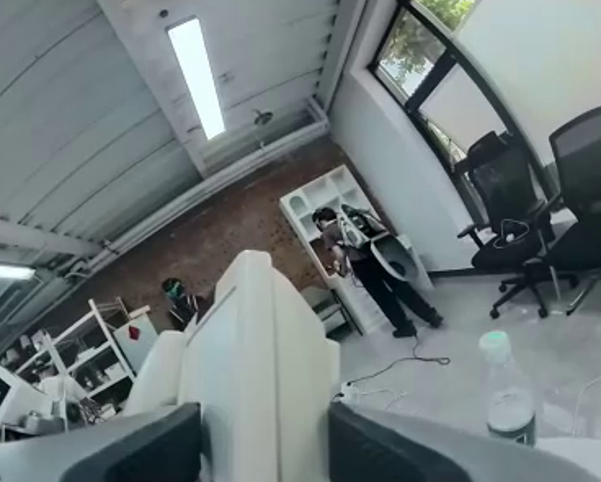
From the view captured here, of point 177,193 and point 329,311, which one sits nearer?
point 329,311

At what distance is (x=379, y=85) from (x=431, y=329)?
263.7cm

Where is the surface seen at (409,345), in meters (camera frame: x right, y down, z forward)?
(0.958, 0.859, 1.942)

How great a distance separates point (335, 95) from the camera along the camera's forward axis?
3.161 m

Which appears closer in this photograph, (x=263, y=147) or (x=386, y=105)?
(x=386, y=105)

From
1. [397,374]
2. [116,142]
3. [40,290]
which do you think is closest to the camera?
[397,374]

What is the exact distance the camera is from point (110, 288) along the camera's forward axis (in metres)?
2.854

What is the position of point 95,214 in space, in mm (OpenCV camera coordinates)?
(-2471, -421, 2416)

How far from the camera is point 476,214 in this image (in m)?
2.493

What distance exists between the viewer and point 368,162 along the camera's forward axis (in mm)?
3396

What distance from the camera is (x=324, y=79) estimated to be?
294.6 centimetres

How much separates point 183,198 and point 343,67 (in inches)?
97.12

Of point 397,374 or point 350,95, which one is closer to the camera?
point 397,374

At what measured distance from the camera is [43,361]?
125.5 cm

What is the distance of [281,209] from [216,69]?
1.924 meters

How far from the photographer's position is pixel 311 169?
11.905ft

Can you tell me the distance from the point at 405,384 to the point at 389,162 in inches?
98.02

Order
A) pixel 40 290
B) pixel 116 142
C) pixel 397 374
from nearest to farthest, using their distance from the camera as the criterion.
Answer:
pixel 397 374 → pixel 116 142 → pixel 40 290

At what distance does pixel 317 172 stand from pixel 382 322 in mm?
2240

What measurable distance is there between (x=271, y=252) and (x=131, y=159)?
6.710 feet

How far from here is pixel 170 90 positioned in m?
1.833

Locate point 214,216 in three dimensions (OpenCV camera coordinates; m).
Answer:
(-1.179, -0.365, 3.305)

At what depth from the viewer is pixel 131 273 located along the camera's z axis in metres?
2.956
